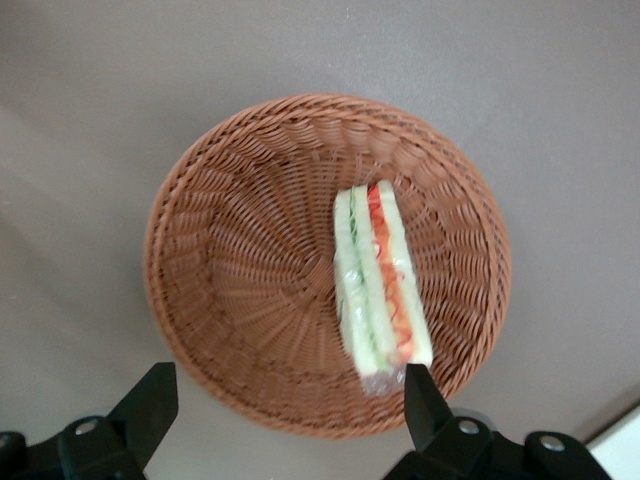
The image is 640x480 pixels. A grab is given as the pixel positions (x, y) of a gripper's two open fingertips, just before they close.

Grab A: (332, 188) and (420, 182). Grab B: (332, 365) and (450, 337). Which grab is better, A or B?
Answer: B

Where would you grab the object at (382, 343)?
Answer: [[319, 337], [449, 316]]

